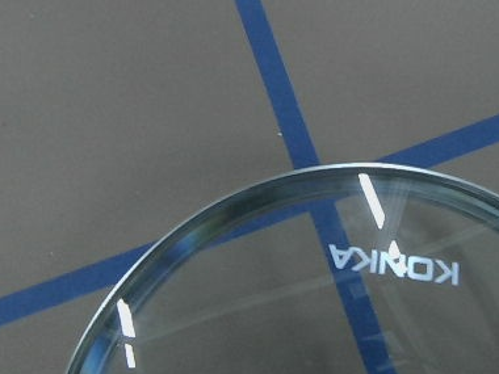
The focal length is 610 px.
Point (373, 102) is 0.0 centimeters above the table.
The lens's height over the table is 23.3 centimeters.
